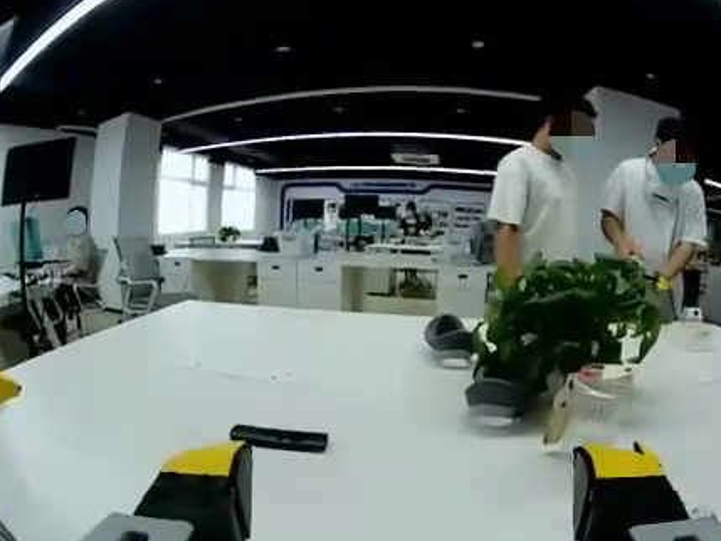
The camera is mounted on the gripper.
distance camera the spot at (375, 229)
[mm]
4385 mm.
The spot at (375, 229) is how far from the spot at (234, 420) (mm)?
3953 mm.
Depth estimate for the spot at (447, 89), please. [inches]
107.6 in.
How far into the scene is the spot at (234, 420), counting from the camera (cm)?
52.5 cm.
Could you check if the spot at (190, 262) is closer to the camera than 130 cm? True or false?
False.
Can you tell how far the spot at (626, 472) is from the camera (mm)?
66 mm.
